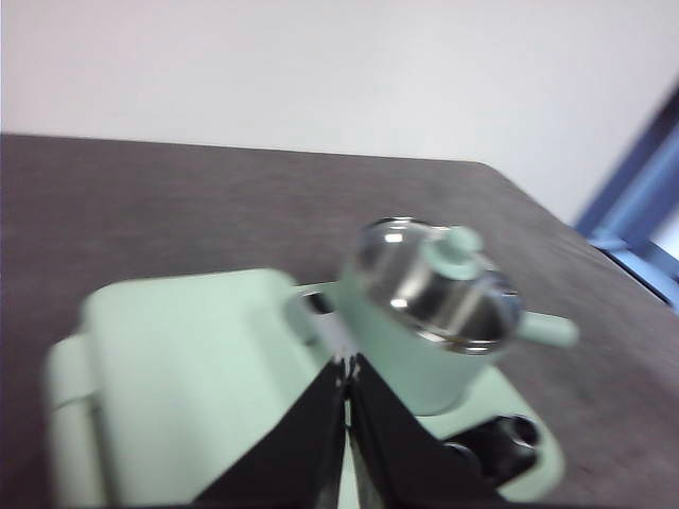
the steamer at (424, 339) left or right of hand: right
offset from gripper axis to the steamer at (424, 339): 2.2 in to the right / 4.3 in down
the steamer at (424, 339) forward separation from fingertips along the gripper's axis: 7.9 in
